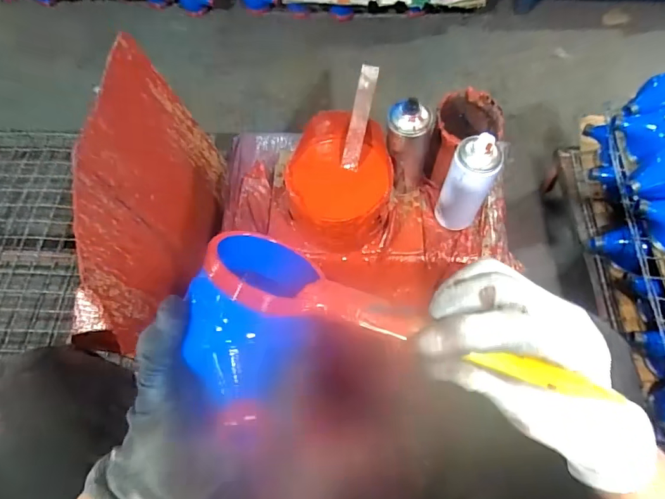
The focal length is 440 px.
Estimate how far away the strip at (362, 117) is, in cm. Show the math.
Edges: (371, 65), (348, 169)
Physical size ≈ 15.7 cm
Size in pixels = √((371 - 348)² + (169 - 65)²) = 107 px
Depth = focal length · physical size / size in pixels = 440 · 15.7 / 107 = 64.6 cm
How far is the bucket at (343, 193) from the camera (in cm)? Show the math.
Edges: (338, 110), (338, 251)
Physical size ≈ 21.9 cm
Size in pixels = 251 - 110 = 141 px
Depth = focal length · physical size / size in pixels = 440 · 21.9 / 141 = 68.3 cm
